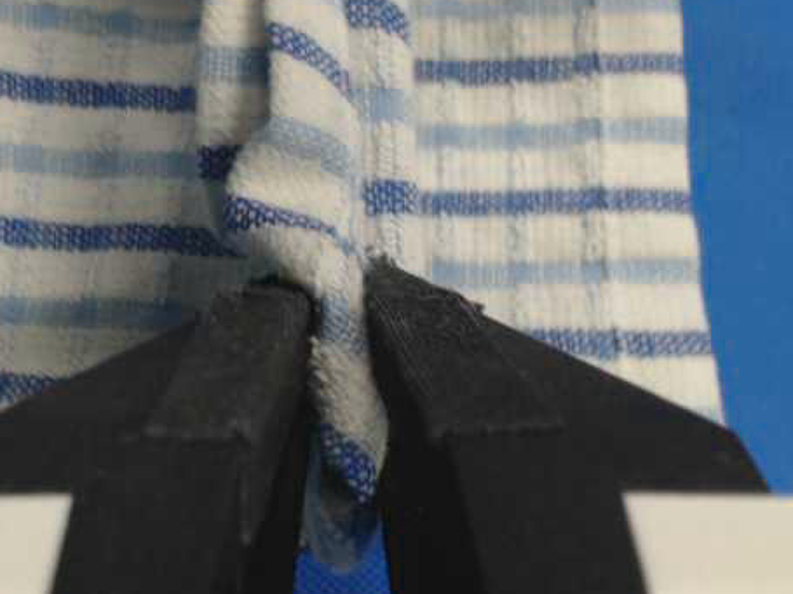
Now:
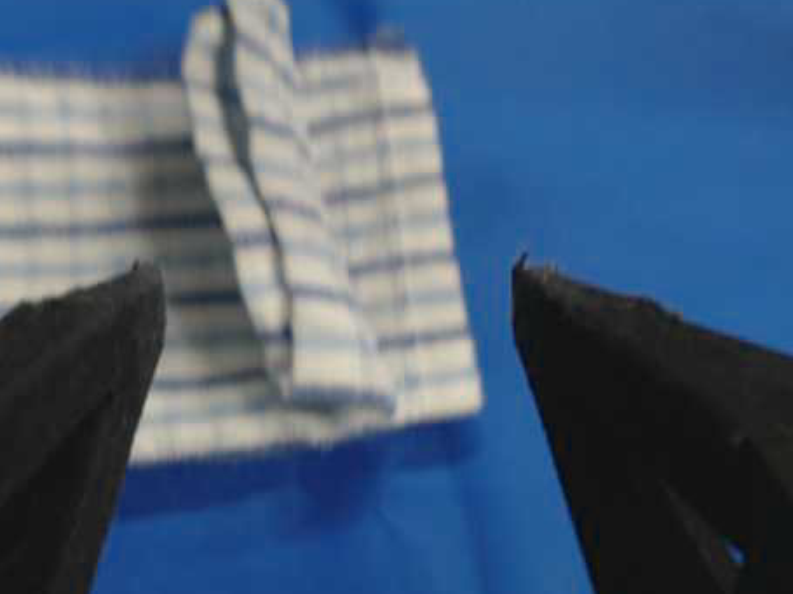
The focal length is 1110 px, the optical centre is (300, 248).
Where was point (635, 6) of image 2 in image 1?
out of view
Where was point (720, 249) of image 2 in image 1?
out of view
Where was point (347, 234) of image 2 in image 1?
[510, 137]
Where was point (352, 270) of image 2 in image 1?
[515, 199]
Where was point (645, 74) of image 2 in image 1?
out of view
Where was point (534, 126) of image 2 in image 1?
out of view
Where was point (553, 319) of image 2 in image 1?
on the gripper
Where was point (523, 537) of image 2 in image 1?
out of view
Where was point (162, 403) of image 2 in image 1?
hidden
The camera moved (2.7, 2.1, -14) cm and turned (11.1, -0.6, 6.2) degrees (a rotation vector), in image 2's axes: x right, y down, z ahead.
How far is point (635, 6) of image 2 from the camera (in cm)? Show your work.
Match in image 1: out of view, so can't triangulate
Depth by eye ≈ 39.9 cm
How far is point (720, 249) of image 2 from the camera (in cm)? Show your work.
Match in image 1: out of view, so can't triangulate
Depth by eye ≈ 35.8 cm
